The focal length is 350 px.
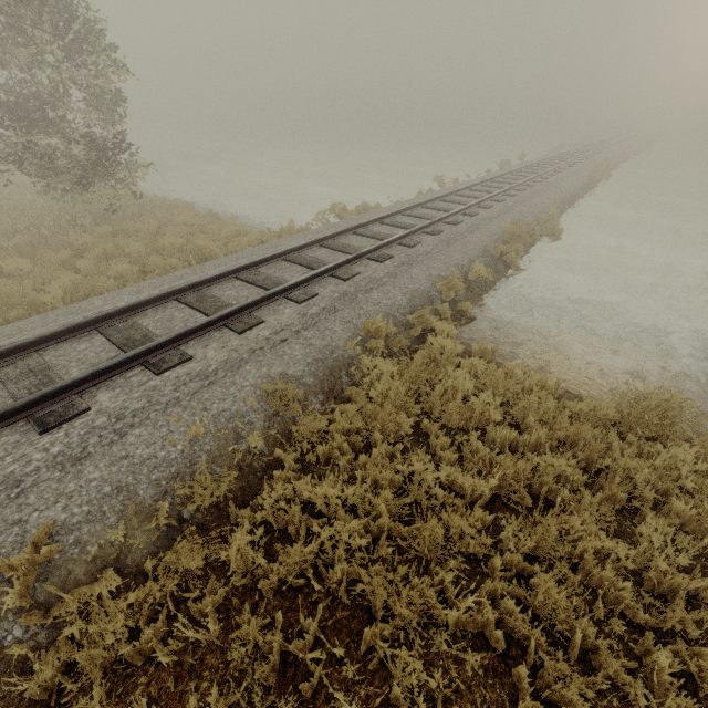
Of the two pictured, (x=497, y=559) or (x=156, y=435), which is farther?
(x=156, y=435)

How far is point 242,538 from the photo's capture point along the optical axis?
3.46 meters

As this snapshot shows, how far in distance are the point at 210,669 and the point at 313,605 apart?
943 mm

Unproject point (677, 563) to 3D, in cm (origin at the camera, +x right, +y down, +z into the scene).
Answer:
(316, 205, 346)

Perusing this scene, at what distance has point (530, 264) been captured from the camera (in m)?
11.1

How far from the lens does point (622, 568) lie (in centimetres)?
348

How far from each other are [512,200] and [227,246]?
37.4 ft

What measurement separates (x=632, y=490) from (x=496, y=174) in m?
20.2

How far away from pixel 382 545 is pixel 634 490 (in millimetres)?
2910

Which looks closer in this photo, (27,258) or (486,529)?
(486,529)

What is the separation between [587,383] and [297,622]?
5.75m

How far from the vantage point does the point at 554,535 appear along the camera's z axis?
360cm

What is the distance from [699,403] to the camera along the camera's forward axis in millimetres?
5781

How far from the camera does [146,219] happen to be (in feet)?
41.1

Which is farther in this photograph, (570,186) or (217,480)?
(570,186)

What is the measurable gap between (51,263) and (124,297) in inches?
141

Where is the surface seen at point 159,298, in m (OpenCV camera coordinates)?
(-3.65, -1.05, 6.65)

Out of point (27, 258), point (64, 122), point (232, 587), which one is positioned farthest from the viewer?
point (64, 122)

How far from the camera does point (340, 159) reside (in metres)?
32.3

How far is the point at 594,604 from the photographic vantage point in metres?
3.39

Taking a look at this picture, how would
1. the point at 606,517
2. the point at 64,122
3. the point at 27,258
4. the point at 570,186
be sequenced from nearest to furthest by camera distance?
the point at 606,517
the point at 27,258
the point at 64,122
the point at 570,186

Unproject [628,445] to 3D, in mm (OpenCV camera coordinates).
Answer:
(3589, 1191, 4621)
